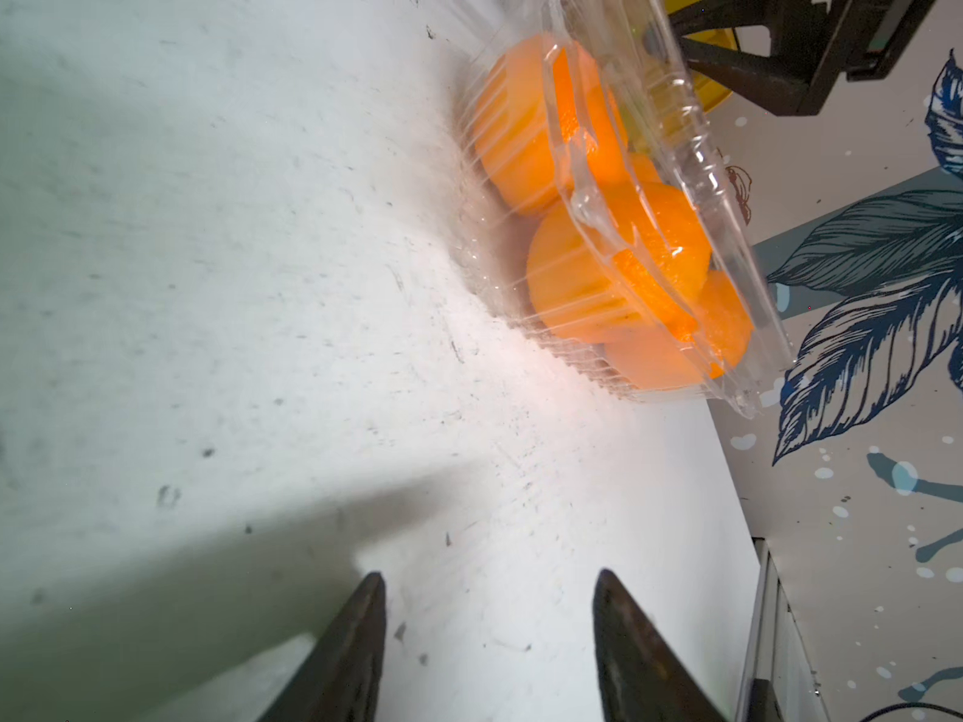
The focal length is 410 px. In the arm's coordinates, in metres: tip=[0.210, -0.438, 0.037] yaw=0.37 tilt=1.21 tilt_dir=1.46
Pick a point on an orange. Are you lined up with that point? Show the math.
Orange: at (511, 128)
Spot straight below the gripper: (416, 590)
Gap right in the picture ≈ 0.003 m
Gap up in the picture ≈ 0.155 m
Picture right, in the arm's axes = (cos(yaw), sin(yaw)) = (cos(0.37), sin(0.37)) = (0.932, 0.362)
Picture up, in the arm's axes = (-sin(yaw), cos(yaw)) = (-0.362, 0.932)
Move = gap right * picture right + gap up * picture up = 0.003 * (0.932, 0.362) + 0.155 * (-0.362, 0.932) = (-0.053, 0.146) m
Target = tip + move = (0.210, -0.438) + (-0.053, 0.146) = (0.157, -0.292) m
Distance to move = sqrt((-0.053)^2 + 0.146^2) = 0.155 m
Lined up (within 0.02 m)? 0.155 >= 0.02, so no
